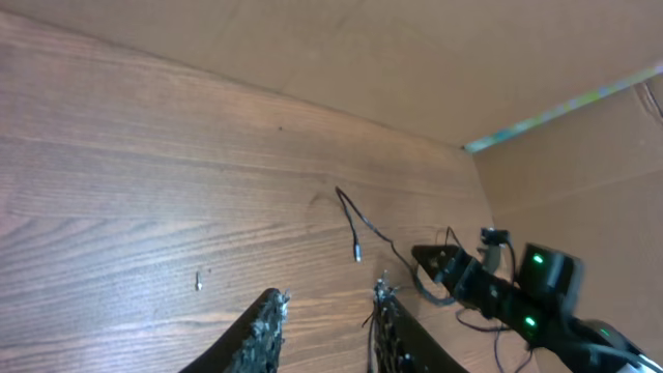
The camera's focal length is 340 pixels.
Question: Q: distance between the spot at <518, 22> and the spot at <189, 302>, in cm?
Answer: 66.8 centimetres.

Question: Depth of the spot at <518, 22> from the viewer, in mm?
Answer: 566 millimetres.

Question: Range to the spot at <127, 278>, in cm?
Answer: 38.6 centimetres.

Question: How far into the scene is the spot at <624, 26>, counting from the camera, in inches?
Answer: 24.4 inches.

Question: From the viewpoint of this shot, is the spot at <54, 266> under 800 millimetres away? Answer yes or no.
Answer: Yes.

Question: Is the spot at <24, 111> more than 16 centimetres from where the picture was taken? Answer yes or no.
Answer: Yes.

